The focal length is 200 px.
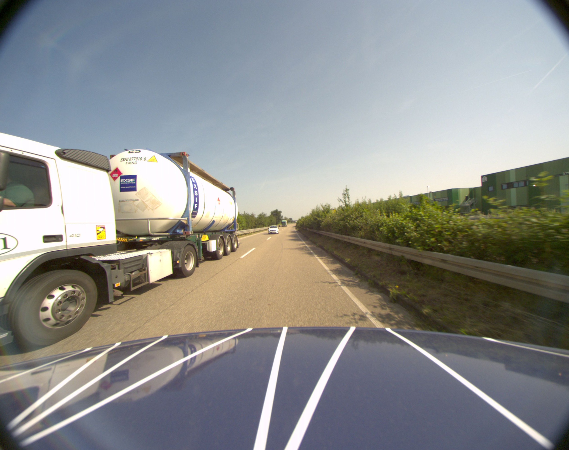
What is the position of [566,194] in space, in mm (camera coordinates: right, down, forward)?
(50690, -5840, 36077)

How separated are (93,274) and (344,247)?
9.21 metres

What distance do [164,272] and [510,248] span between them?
22.4 ft

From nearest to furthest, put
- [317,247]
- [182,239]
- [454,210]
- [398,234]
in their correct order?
1. [454,210]
2. [398,234]
3. [182,239]
4. [317,247]

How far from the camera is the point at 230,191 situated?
12.3 meters

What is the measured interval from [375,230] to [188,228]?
6511 mm

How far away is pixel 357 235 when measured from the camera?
29.8 feet

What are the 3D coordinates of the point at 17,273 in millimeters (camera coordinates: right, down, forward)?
(-3193, 545, 2376)

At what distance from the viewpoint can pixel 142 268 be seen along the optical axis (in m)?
4.55

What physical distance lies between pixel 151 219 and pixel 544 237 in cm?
816

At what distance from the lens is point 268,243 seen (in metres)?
17.7

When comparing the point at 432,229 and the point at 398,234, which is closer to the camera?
the point at 432,229

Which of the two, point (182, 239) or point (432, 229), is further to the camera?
point (182, 239)

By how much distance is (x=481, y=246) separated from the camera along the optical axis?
127 inches

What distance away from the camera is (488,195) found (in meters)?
60.1

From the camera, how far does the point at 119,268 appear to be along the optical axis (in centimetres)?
402

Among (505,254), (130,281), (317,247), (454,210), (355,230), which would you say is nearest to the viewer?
(505,254)

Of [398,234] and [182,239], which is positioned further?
[182,239]

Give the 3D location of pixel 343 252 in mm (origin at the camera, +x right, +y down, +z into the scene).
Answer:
(2760, 1209, 9490)

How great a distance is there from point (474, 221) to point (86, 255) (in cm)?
732

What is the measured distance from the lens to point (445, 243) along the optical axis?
406cm

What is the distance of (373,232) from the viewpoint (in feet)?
24.8

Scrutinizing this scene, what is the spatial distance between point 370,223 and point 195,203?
274 inches
